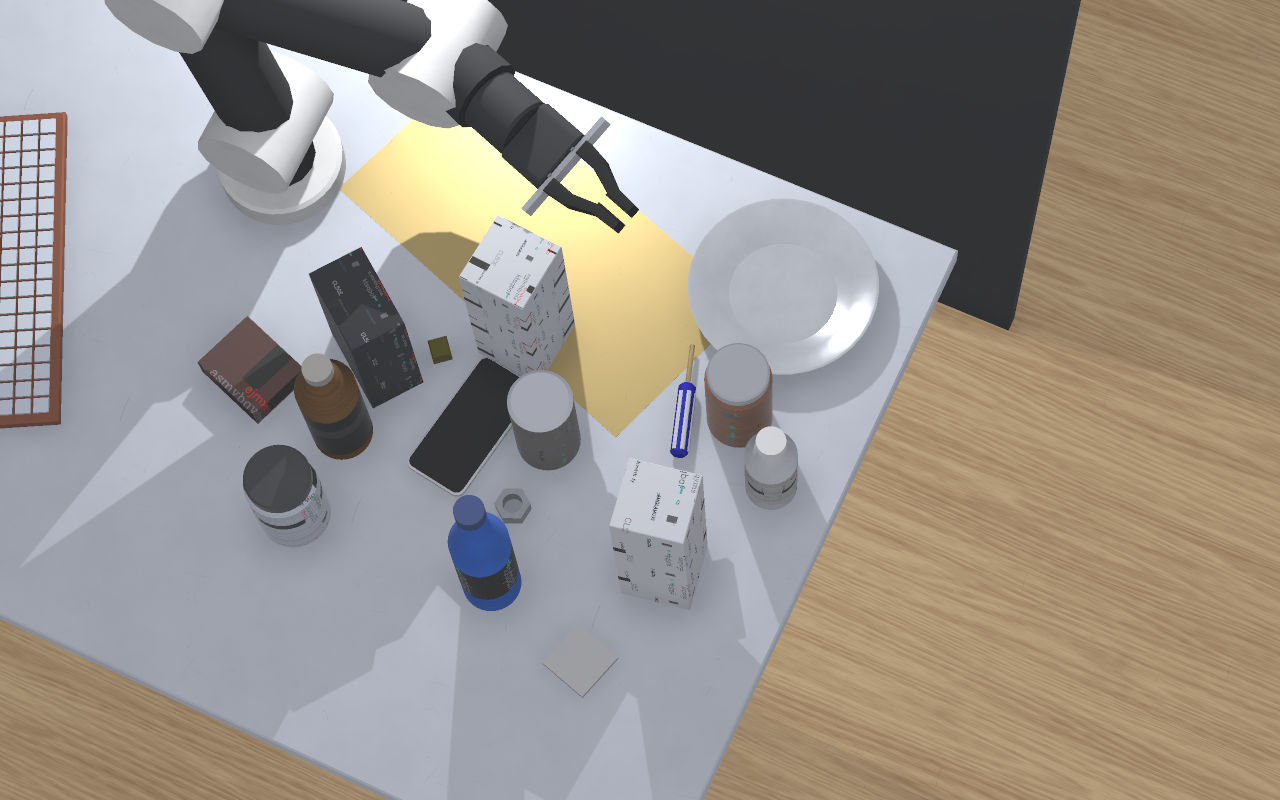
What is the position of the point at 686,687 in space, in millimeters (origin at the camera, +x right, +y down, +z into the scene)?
(46, 286, 2782)

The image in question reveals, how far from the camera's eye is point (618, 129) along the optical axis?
300.4cm

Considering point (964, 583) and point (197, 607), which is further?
point (964, 583)

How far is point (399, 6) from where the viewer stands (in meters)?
2.743

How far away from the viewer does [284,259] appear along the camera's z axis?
9.735 ft

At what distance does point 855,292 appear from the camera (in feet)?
9.551

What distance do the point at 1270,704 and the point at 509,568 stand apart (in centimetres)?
130.9

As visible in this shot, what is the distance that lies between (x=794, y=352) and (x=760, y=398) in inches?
5.68

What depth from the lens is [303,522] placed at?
278.9 cm

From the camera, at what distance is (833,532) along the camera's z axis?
3.724 m

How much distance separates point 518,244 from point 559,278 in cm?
6.7

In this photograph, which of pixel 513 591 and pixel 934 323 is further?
pixel 934 323

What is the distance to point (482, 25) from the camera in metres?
2.772

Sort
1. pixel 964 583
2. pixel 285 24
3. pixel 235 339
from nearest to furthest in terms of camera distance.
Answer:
pixel 285 24 → pixel 235 339 → pixel 964 583

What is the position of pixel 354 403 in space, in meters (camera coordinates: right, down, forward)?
(-0.284, 0.003, 2.782)

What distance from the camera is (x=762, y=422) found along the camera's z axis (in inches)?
111.04

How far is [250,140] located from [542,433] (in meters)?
0.427
